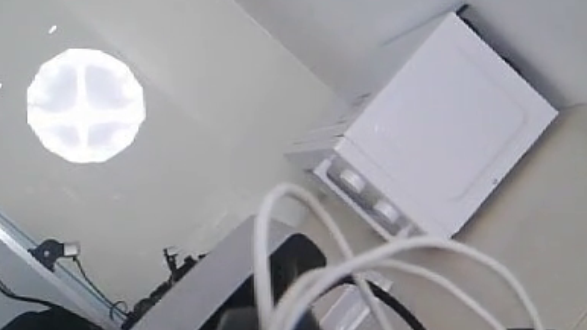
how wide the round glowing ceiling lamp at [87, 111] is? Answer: Roughly 33.2 centimetres
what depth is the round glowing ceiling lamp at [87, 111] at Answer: Roughly 218.2 centimetres
